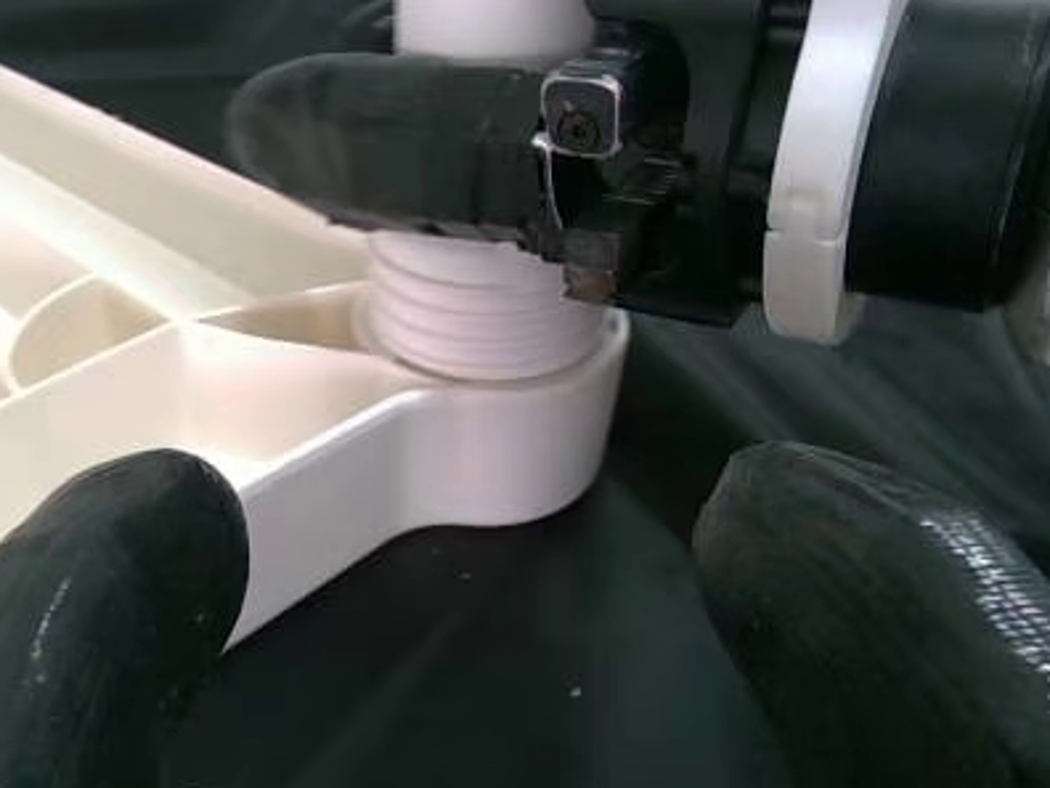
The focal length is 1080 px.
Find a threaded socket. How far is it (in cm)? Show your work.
Position in the image: (489, 322)
Opposite edges: (366, 299), (609, 324)
Apparent span = sqrt((609 - 366)^2 + (324 - 299)^2) = 244 px
Real span: about 4.7 cm
Depth = focal length * real span / apparent span = 1080 * 4.7 / 244 = 20.8 cm
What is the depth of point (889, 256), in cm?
14.5
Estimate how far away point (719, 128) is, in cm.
15.0
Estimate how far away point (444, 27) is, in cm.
17.2
